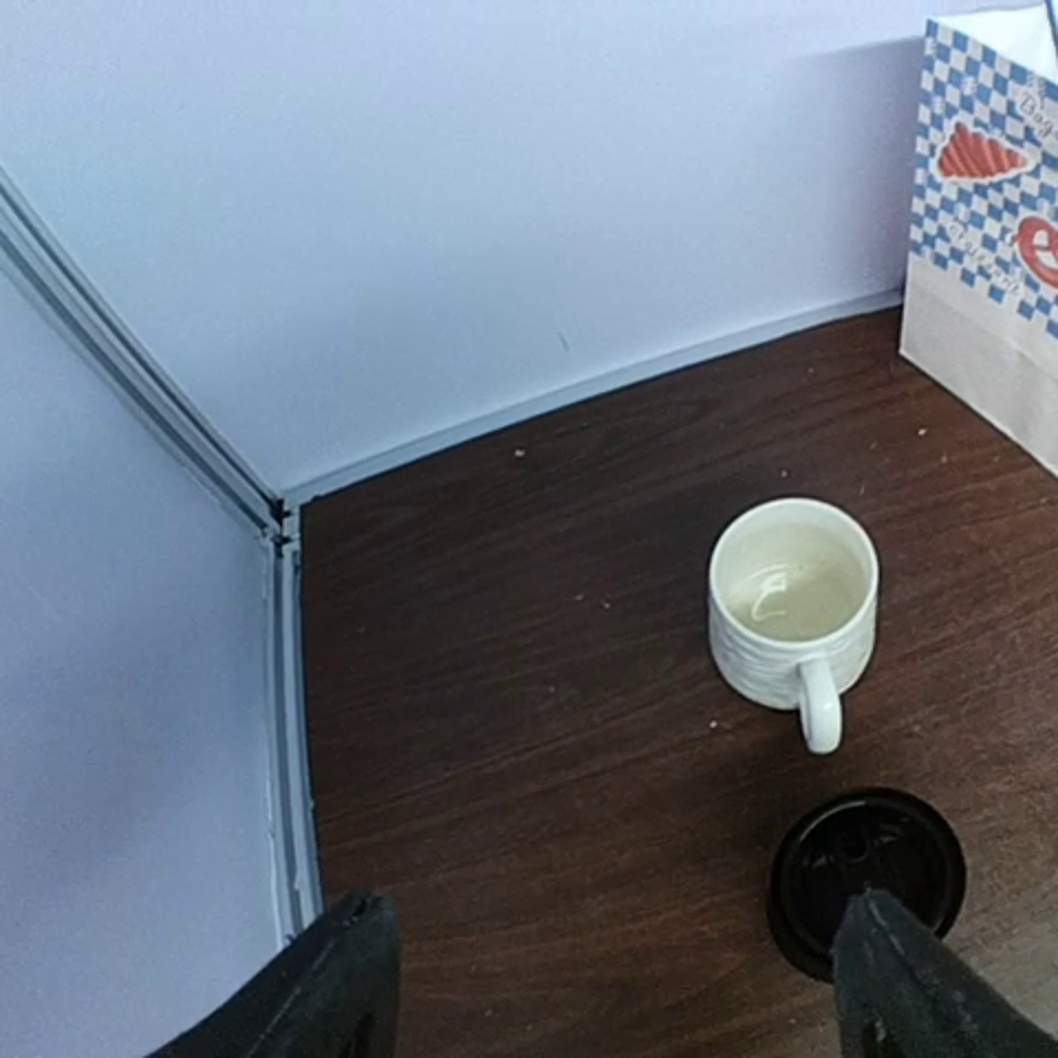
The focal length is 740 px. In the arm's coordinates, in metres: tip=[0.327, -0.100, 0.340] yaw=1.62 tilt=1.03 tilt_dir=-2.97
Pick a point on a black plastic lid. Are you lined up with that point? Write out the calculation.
Black plastic lid: at (871, 838)
Going straight down, the gripper lands at: (734, 974)
Error right in the image ≈ 0.071 m
Error up in the image ≈ 0.060 m
Image right, in the arm's axes = (cos(yaw), sin(yaw)) = (cos(1.62), sin(1.62)) = (-0.049, 0.999)
Image up, in the arm's axes = (-sin(yaw), cos(yaw)) = (-0.999, -0.049)
Move = error right * image right + error up * image up = 0.071 * (-0.049, 0.999) + 0.060 * (-0.999, -0.049) = (-0.063, 0.068) m
New position = tip + move = (0.327, -0.100) + (-0.063, 0.068) = (0.264, -0.032) m
Distance to move = sqrt((-0.063)^2 + 0.068^2) = 0.093 m
Lined up (within 0.02 m)? 0.093 >= 0.02, so no
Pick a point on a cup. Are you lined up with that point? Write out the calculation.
Cup: at (794, 567)
Going straight down, the gripper lands at: (734, 974)
Error right in the image ≈ 0.052 m
Error up in the image ≈ 0.236 m
Image right, in the arm's axes = (cos(yaw), sin(yaw)) = (cos(1.62), sin(1.62)) = (-0.049, 0.999)
Image up, in the arm's axes = (-sin(yaw), cos(yaw)) = (-0.999, -0.049)
Move = error right * image right + error up * image up = 0.052 * (-0.049, 0.999) + 0.236 * (-0.999, -0.049) = (-0.238, 0.040) m
New position = tip + move = (0.327, -0.100) + (-0.238, 0.040) = (0.089, -0.060) m
Distance to move = sqrt((-0.238)^2 + 0.040^2) = 0.241 m
Lined up (within 0.02 m)? 0.241 >= 0.02, so no
